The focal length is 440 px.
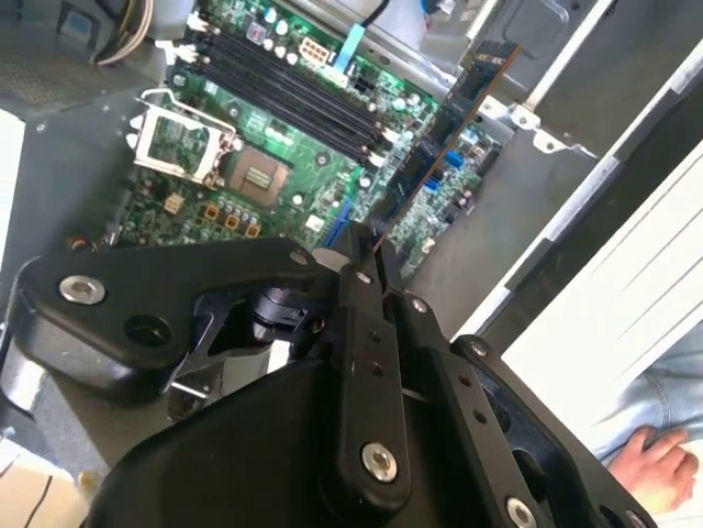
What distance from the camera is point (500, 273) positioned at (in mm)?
274

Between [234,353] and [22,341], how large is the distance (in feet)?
0.143

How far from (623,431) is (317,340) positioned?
84.8 cm

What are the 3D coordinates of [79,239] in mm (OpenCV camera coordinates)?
(-200, -18, 318)

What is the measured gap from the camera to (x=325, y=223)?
0.372 meters

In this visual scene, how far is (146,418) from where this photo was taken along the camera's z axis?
67mm

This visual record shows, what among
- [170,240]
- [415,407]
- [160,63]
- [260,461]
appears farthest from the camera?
[170,240]

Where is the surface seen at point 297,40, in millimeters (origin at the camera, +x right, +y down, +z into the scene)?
(-37, -156, 302)

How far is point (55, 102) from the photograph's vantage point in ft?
0.733

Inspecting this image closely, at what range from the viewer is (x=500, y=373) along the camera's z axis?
0.109 metres

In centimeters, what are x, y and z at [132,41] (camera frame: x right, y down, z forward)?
(-15.2, -15.4, 29.9)

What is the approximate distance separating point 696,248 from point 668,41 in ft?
0.910

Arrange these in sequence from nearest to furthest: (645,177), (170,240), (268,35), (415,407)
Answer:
(415,407), (645,177), (268,35), (170,240)

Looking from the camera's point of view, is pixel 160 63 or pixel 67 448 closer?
pixel 67 448

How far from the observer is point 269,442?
0.066 metres

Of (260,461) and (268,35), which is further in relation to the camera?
(268,35)

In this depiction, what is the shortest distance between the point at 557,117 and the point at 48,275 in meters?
0.226

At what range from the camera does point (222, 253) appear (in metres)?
0.095

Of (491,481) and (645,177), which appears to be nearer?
(491,481)

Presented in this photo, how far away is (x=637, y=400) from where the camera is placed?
750 millimetres

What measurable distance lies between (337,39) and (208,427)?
0.309 metres

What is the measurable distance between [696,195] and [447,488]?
42.6cm

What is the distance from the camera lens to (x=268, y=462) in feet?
0.206
